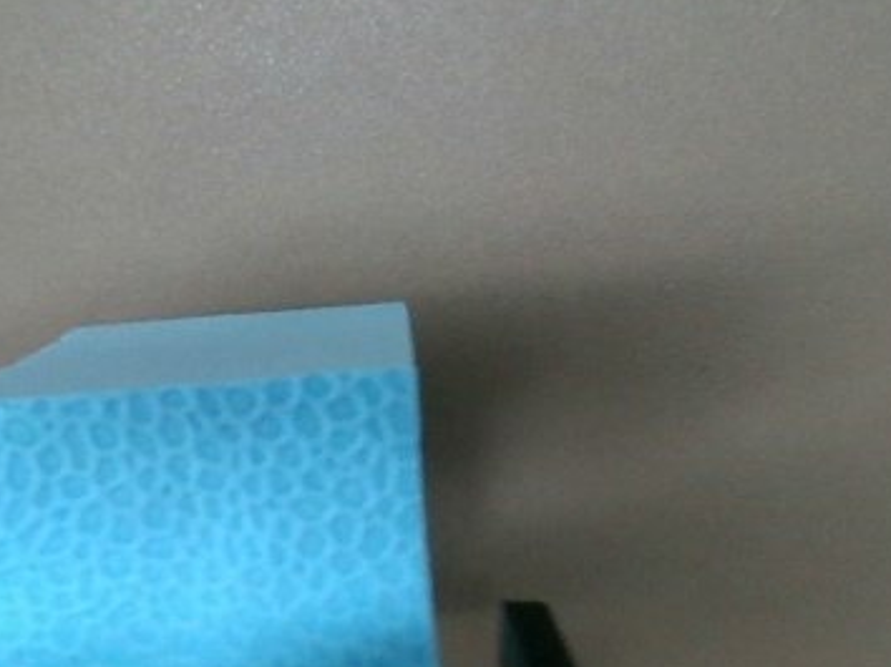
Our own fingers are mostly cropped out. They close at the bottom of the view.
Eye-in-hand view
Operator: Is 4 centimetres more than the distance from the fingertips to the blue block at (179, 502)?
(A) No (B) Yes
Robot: A
